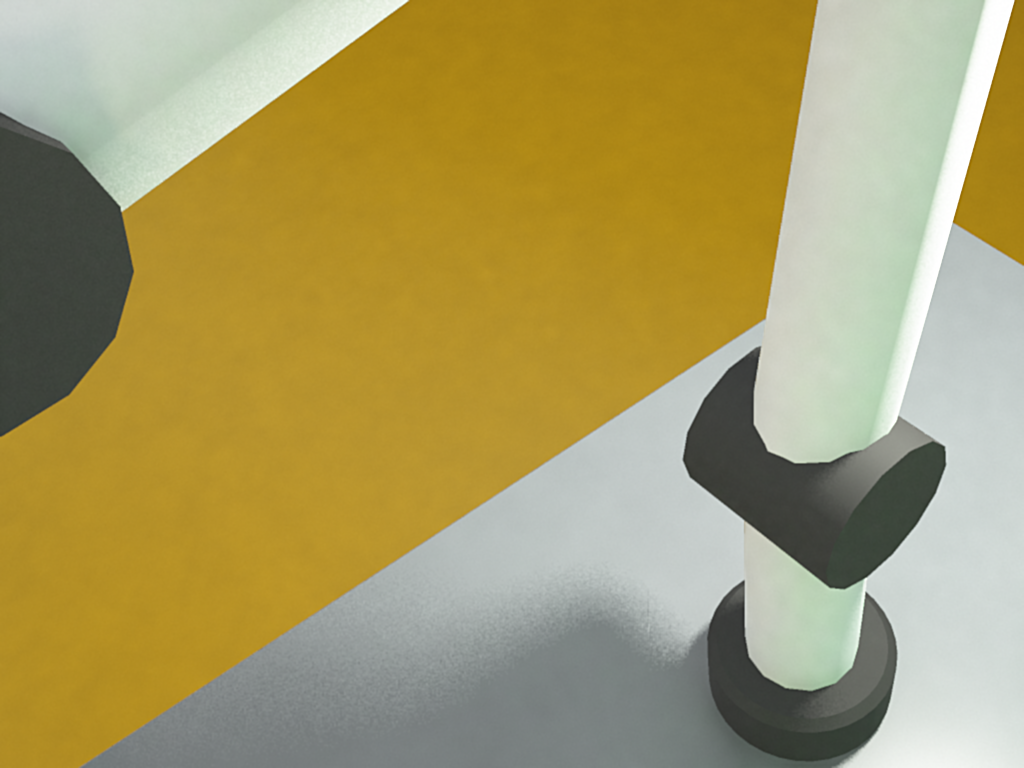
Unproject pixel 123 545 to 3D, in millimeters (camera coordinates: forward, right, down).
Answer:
(1622, -525, 218)

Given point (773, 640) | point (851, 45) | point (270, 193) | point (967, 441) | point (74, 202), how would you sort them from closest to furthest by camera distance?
1. point (74, 202)
2. point (851, 45)
3. point (773, 640)
4. point (967, 441)
5. point (270, 193)

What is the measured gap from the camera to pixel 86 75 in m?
0.187

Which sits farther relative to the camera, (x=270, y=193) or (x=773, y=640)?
(x=270, y=193)

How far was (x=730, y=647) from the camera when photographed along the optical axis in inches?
19.47

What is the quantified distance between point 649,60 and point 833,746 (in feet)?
6.048

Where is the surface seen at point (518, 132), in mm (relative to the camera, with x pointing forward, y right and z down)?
(2089, 11, -437)

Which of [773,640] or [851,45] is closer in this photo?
[851,45]

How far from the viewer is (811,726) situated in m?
0.470

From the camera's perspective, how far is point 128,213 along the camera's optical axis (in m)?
2.105

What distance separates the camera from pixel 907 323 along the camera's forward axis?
13.30 inches

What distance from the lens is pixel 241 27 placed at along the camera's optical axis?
0.631 feet

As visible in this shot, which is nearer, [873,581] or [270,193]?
[873,581]

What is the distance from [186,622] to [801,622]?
1.223 m

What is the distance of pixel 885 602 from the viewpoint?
53.6 cm

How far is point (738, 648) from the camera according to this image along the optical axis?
49.4cm

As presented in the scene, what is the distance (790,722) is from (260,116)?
1964 mm

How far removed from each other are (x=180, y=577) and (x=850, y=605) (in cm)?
127.6

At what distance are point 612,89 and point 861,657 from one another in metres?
1.764

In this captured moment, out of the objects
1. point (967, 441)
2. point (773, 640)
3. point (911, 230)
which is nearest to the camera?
point (911, 230)

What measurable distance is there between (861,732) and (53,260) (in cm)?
39.2

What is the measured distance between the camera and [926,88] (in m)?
0.284

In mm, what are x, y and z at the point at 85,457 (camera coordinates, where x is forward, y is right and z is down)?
(1739, -617, 106)
